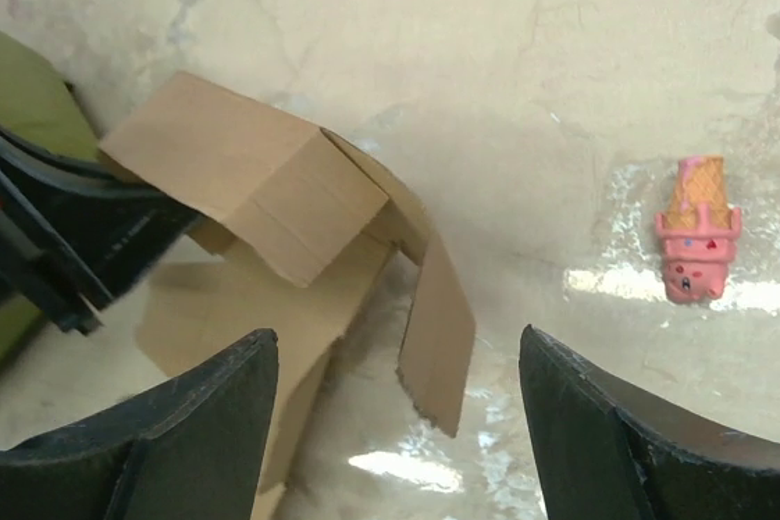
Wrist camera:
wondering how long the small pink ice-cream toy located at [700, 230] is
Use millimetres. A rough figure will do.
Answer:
72
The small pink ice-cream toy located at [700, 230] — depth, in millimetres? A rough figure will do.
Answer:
263
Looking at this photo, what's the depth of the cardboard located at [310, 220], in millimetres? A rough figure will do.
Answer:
213
